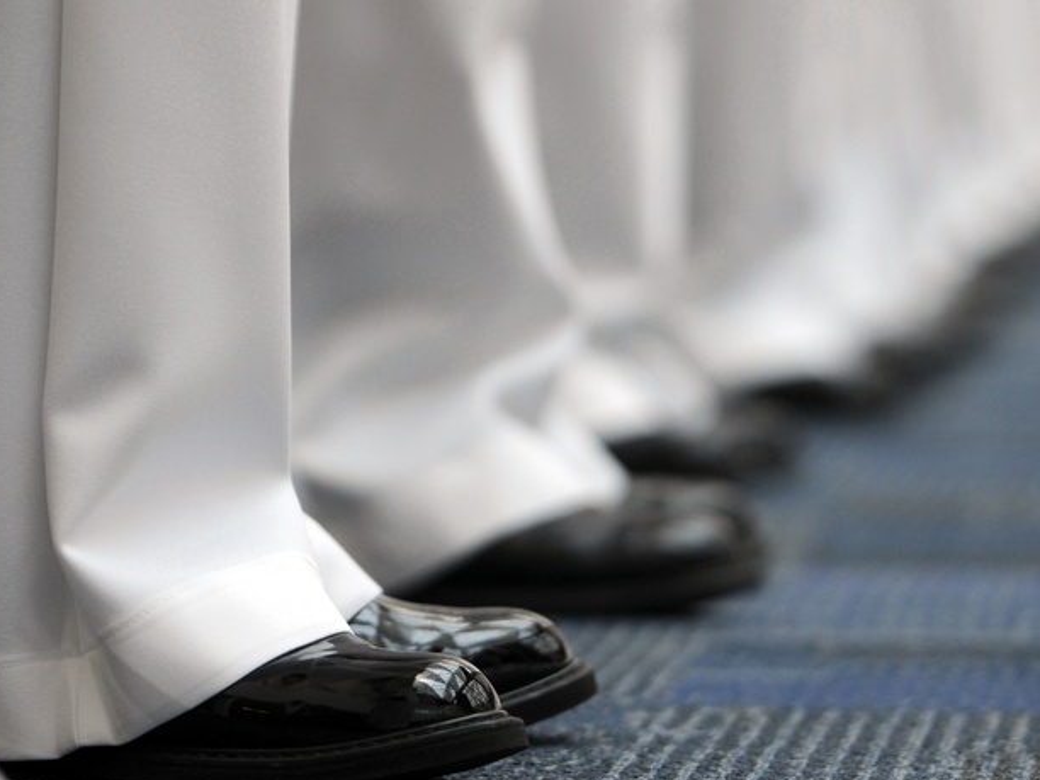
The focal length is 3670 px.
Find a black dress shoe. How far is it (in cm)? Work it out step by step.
Pixel: (320, 726)
Endpoints: (51, 763), (520, 723)
Size in pixels = √((520 − 51)² + (763 − 723)²) = 471 px
True size ≈ 22.0 cm
Depth = focal length × true size / size in pixels = 3670 × 22.0 / 471 = 171.4 cm
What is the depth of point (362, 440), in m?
2.183
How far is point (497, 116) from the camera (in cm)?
225.0
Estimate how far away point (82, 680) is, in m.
1.745
